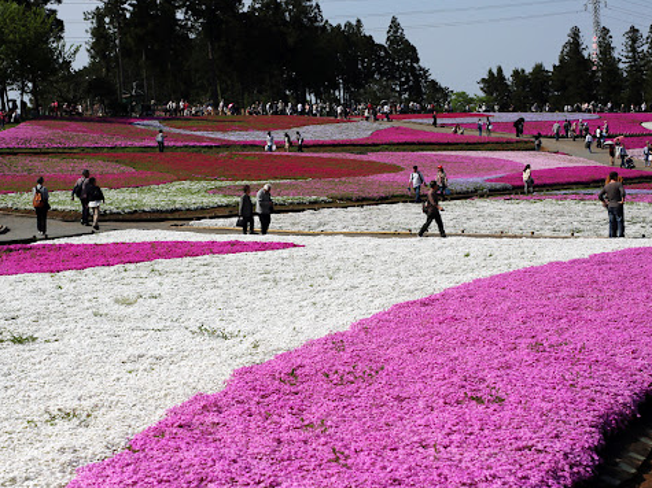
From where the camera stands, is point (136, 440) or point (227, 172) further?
point (227, 172)

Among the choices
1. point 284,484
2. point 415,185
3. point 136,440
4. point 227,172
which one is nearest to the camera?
point 284,484

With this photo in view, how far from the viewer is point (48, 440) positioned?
9.02 metres

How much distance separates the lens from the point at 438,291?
16.8m

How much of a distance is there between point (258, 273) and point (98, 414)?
9.93m

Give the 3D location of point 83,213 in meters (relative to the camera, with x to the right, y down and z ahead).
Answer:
(-9.52, -1.21, 31.68)

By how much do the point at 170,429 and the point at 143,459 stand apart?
2.84 ft

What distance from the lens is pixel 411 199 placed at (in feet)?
131

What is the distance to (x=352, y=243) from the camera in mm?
24393

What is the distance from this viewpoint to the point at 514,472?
7.52 metres

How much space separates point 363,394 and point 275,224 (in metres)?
22.6

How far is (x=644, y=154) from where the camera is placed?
202ft

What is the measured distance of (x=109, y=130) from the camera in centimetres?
7200

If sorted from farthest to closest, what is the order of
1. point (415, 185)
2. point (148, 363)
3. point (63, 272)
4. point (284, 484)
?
point (415, 185)
point (63, 272)
point (148, 363)
point (284, 484)

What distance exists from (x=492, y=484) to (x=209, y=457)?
2787mm

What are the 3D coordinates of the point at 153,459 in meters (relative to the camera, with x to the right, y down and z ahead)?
(-1.73, 2.17, 8.11)

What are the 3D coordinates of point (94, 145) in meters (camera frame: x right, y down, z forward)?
(-18.35, -7.76, 63.92)

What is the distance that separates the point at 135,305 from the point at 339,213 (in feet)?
63.2

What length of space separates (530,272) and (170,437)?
37.0ft

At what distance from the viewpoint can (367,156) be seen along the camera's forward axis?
6194 cm

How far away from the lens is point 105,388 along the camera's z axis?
35.7 ft

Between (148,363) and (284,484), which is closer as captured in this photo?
(284,484)

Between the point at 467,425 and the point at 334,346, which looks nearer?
the point at 467,425
